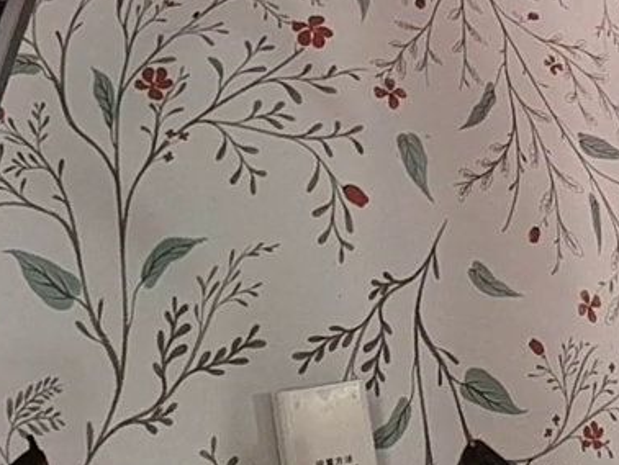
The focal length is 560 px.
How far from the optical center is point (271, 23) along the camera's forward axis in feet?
0.801

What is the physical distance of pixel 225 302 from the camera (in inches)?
7.91

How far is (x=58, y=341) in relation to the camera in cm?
18.4

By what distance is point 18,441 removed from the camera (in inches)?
6.67

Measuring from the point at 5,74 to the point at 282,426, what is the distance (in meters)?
0.184

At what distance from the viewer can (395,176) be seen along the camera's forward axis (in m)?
0.231

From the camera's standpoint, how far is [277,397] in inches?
6.84

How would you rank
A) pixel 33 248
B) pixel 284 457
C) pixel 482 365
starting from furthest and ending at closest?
pixel 482 365, pixel 33 248, pixel 284 457

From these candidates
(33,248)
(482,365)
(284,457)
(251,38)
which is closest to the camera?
(284,457)

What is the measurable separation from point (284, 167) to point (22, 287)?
0.112 m

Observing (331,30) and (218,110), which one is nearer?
(218,110)

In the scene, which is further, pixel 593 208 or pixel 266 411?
pixel 593 208

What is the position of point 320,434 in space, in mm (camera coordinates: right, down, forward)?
(4, 64, 169)

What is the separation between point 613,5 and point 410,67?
6.84 inches

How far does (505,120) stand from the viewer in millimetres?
253

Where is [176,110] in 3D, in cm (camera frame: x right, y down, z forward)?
(-5.4, -5.0, 22.1)

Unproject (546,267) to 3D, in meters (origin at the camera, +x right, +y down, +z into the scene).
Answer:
(0.105, 0.016, 0.233)

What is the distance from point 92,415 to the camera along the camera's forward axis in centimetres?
17.8

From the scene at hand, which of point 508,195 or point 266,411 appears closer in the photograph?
point 266,411

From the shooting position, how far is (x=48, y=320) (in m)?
0.185

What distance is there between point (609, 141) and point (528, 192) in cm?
6.9

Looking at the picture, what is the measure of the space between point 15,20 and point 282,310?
178 mm
